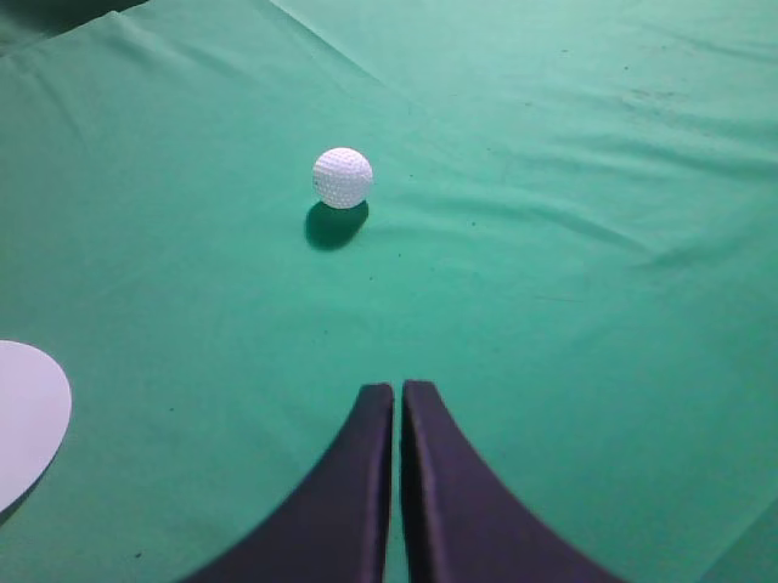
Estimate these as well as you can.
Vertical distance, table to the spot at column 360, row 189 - 21 millimetres
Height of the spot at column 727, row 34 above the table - 0 millimetres
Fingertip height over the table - 168 millimetres
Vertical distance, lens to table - 280 millimetres
